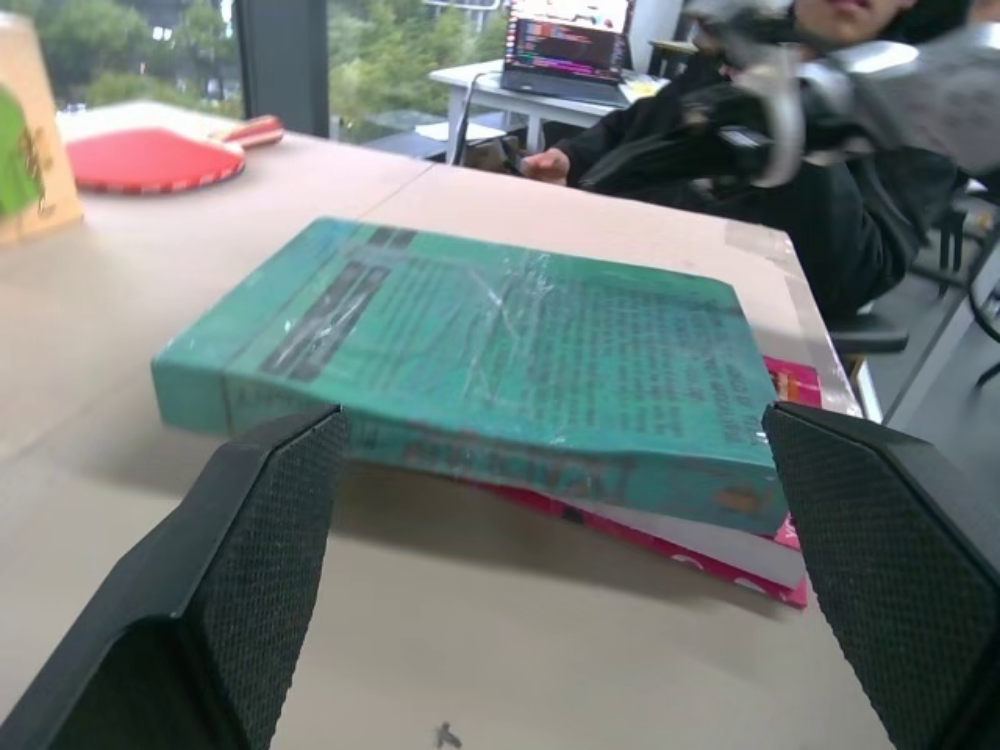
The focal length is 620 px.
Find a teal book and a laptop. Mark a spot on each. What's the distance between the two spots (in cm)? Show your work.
Teal book: at (560, 375), depth ≈ 23.7 cm
Laptop: at (557, 58), depth ≈ 128.7 cm
Offset in the image plane ≈ 67.8 cm
Depth offset = 128.7 − 23.7 = 105.0 cm
Straight-line distance = √(offset in the image plane² + depth offset²) = √(67.8² + 105.0²) = 125.0 cm
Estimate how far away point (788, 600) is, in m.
0.224
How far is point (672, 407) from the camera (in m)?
0.224
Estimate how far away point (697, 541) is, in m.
0.232
